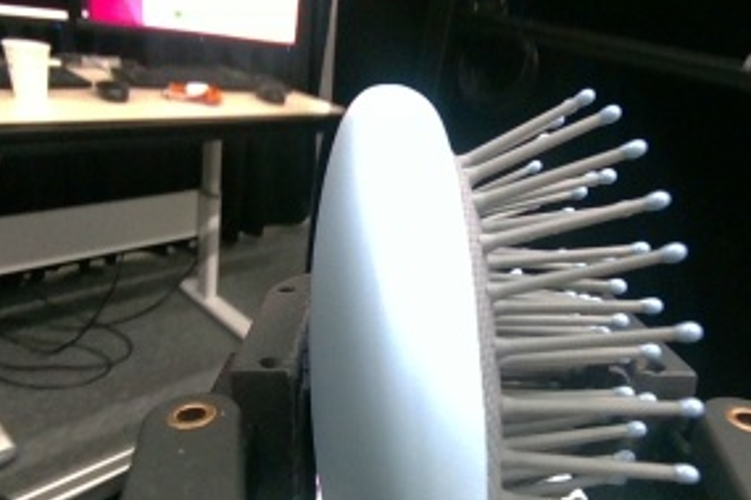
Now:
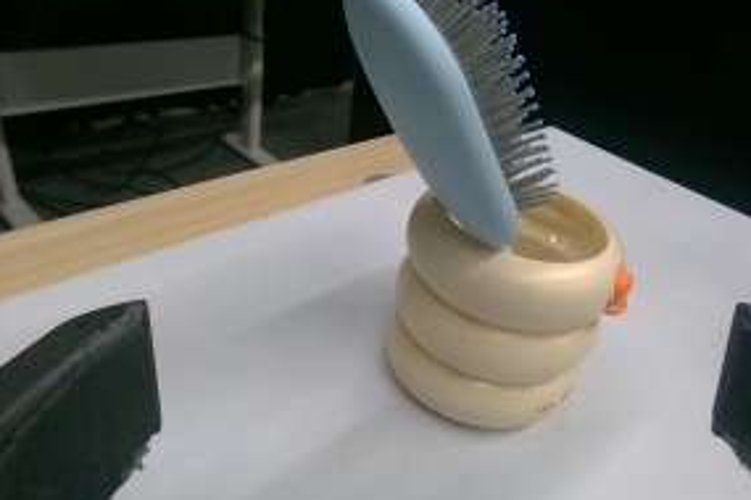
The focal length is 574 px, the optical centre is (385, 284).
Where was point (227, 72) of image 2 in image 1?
[184, 225]
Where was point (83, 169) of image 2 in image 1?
[29, 327]
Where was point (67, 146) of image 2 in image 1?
[15, 299]
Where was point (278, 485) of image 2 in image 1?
out of view
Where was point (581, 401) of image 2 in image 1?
out of view
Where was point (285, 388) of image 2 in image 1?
out of view
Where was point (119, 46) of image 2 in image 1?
[72, 210]
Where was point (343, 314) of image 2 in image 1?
out of view
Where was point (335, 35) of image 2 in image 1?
[296, 177]
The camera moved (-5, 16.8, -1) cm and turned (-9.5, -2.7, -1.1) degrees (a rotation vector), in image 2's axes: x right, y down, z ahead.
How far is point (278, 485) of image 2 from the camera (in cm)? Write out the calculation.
Match in image 1: out of view, so can't triangulate
Depth by eye ≈ 24.6 cm
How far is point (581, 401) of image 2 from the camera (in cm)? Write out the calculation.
Match in image 1: out of view, so can't triangulate
Depth by eye ≈ 31.7 cm
